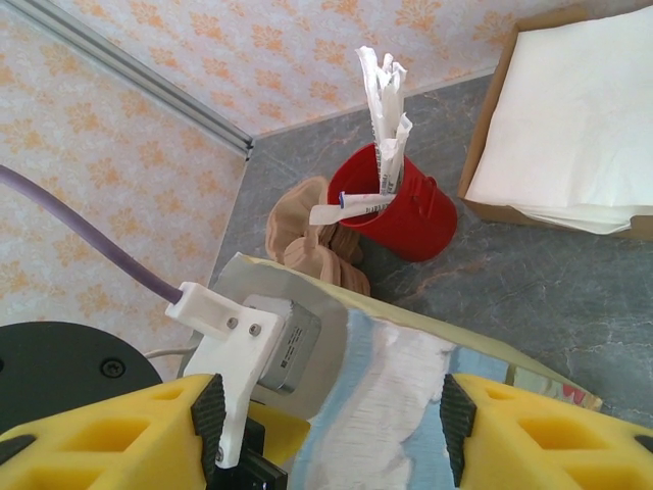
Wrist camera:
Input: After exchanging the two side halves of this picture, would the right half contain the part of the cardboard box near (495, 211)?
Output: no
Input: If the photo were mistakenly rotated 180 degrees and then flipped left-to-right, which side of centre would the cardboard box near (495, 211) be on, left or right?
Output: right
